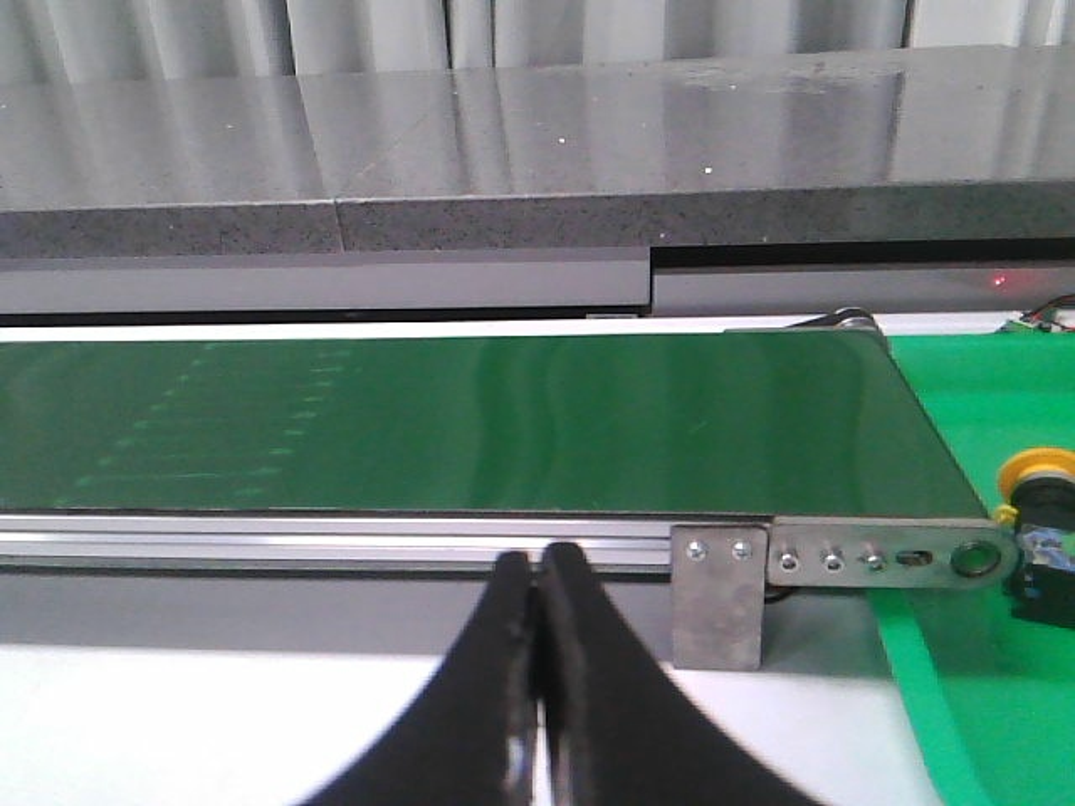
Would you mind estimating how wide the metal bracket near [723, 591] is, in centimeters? Approx. 3.3 cm.
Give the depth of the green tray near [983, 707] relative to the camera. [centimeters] Approx. 29.0 cm.
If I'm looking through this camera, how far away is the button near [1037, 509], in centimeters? Approx. 33.7 cm.
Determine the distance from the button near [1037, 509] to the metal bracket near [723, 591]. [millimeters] Approx. 143 mm.
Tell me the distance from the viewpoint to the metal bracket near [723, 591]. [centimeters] Approx. 29.9 cm.
